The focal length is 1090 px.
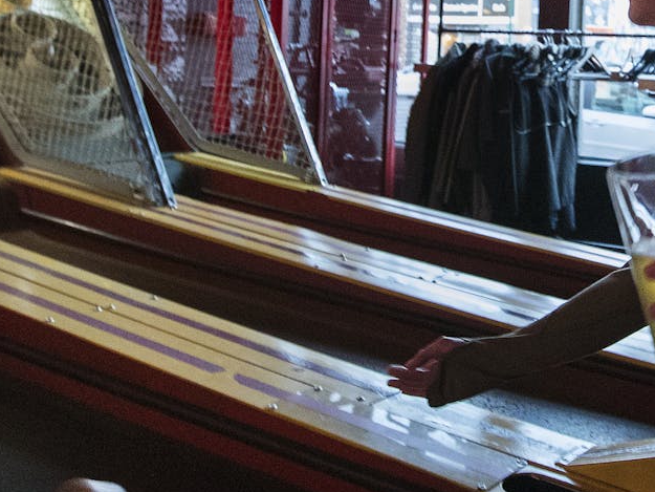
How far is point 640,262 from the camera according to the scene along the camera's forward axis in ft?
3.27

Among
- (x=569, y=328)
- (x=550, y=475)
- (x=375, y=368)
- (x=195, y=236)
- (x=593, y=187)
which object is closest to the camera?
(x=569, y=328)

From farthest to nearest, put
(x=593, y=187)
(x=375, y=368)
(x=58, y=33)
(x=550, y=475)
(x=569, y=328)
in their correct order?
(x=593, y=187), (x=58, y=33), (x=375, y=368), (x=550, y=475), (x=569, y=328)

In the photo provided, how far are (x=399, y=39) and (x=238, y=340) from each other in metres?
4.74

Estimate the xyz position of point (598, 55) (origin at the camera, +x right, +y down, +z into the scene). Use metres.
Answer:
(1.59, -1.12, 6.30)

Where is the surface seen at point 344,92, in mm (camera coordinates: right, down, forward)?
(112, -983, 7067)

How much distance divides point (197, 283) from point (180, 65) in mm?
3155

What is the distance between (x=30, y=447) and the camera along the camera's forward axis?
250cm

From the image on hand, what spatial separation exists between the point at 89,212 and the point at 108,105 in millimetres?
810

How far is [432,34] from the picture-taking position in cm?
811

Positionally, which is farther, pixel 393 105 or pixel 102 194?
pixel 393 105

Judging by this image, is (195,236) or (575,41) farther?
(575,41)

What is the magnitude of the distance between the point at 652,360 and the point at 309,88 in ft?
14.4

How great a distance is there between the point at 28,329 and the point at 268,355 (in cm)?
65

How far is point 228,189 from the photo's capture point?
497 centimetres

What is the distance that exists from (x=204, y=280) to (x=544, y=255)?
121cm

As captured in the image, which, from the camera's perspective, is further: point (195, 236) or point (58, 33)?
point (58, 33)

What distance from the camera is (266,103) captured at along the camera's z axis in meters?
5.36

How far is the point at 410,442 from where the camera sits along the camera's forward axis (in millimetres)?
2275

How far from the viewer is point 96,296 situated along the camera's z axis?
329 cm

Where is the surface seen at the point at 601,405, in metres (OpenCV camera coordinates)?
(0.72, 0.42, 2.84)

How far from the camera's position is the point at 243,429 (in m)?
2.46

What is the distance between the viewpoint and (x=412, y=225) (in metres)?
4.31
